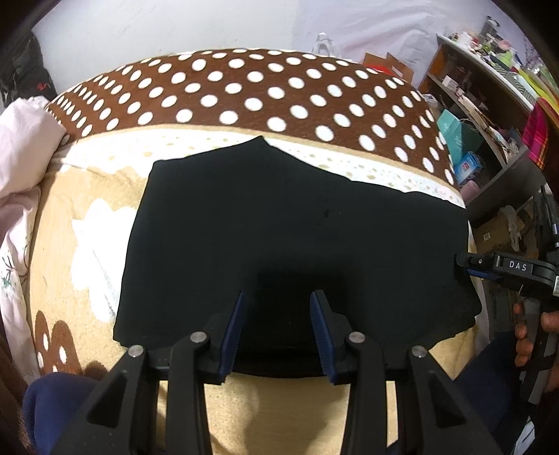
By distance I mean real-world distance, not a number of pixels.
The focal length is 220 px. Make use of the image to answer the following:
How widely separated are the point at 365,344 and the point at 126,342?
19.5 cm

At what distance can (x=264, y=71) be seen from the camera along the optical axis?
27.0cm

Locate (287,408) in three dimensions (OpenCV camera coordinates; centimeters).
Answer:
(1.0, 14.8, 14.8)

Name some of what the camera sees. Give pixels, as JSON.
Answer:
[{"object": "tan blanket", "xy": [56, 245]}]

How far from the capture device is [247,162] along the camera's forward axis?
218mm

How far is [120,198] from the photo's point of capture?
0.679 feet

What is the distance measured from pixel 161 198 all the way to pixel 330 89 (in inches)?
12.02

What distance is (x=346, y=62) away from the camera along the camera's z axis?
30.4 centimetres

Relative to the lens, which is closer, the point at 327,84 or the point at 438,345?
the point at 438,345

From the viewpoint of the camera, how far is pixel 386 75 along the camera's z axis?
30.7 cm

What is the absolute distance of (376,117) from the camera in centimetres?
28.3

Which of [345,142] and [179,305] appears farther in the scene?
[345,142]

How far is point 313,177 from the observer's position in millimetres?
221

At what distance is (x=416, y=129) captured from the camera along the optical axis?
0.954 ft

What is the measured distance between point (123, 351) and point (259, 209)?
196 mm

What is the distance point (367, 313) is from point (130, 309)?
8.74 inches

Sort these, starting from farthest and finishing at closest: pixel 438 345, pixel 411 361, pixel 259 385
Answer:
pixel 438 345
pixel 259 385
pixel 411 361

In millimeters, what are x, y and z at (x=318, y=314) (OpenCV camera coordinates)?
(20, 35, 97)
